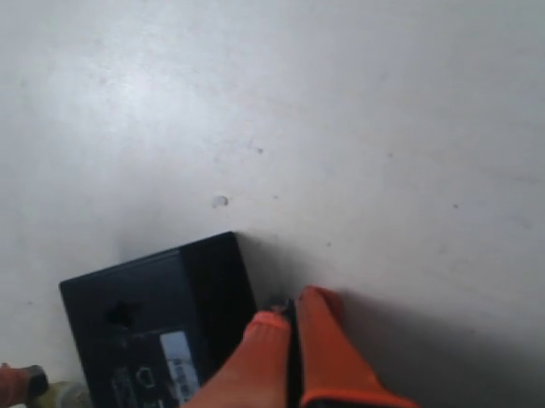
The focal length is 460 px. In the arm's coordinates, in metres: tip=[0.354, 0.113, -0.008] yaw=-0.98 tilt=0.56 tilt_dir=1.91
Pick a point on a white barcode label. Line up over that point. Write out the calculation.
White barcode label: at (178, 354)
Where the gripper would land: (309, 316)
Offset right in the image ≈ -0.023 m
Offset up in the image ≈ -0.005 m
Image right, in the arm's axes = (cos(yaw), sin(yaw)) = (cos(-0.98), sin(-0.98)) = (0.557, -0.830)
Image up, in the arm's axes = (-sin(yaw), cos(yaw)) = (0.830, 0.557)
Move = offset right * image right + offset up * image up = -0.023 * (0.557, -0.830) + (-0.005) * (0.830, 0.557) = (-0.017, 0.016) m
Target = tip + move = (0.354, 0.113) + (-0.017, 0.016) = (0.337, 0.129) m
Distance to move = sqrt((-0.017)^2 + 0.016^2) = 0.023 m
Lined up already (within 0.02 m)? 0.023 >= 0.02, so no
